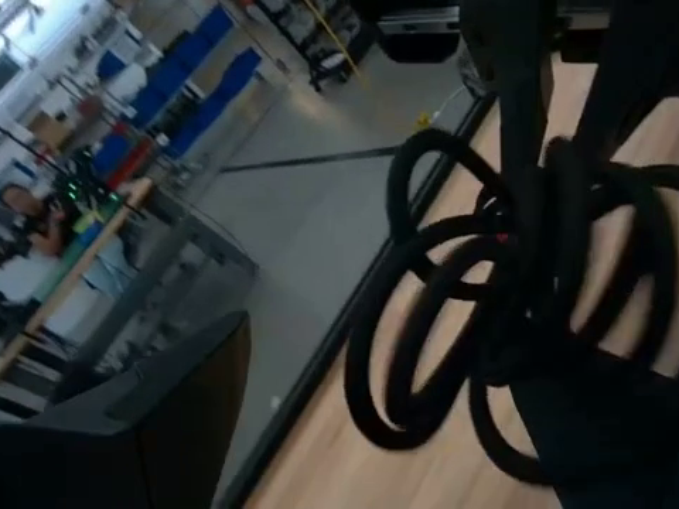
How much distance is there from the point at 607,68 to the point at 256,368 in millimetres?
2383

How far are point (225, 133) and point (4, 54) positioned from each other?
6.537 ft

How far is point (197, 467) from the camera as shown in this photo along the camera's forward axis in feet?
0.249

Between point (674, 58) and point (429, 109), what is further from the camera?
point (429, 109)

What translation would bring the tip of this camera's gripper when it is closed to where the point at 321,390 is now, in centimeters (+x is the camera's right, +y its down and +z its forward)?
(-3.0, 13.3, 40.4)

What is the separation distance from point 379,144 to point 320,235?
29.28 inches

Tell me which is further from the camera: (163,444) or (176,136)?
(176,136)

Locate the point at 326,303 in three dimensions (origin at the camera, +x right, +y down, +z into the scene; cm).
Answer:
(-6.8, 24.8, 232.2)

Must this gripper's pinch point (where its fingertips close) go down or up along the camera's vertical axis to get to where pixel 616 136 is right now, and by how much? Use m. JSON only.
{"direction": "up", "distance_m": 0.059}

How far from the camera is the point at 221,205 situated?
4433 mm

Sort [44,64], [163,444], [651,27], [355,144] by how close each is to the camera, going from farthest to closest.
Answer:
[44,64] → [355,144] → [651,27] → [163,444]

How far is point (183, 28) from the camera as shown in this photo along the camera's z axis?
4.408m

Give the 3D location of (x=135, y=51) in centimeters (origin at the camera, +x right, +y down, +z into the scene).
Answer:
(-194.8, -193.4, 436.1)

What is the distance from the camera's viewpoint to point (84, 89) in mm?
4257

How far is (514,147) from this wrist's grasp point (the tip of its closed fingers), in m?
0.091

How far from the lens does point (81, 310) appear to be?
3334 millimetres

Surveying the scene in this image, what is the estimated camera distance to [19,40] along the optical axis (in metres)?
4.112

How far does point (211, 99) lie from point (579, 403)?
4.844 m

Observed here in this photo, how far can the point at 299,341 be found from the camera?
227.5 cm

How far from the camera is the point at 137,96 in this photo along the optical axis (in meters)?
4.227

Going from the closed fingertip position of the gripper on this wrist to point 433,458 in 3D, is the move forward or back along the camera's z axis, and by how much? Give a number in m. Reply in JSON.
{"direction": "forward", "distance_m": 0.264}

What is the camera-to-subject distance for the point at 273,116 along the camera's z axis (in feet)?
16.589

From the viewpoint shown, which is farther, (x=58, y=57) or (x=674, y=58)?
(x=58, y=57)

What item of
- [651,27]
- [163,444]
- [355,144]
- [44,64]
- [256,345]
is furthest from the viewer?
[44,64]

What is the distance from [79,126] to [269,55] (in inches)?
75.37

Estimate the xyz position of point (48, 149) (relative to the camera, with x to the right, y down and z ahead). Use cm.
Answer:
(-261.7, -94.8, 410.8)

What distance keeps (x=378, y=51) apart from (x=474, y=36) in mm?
4431
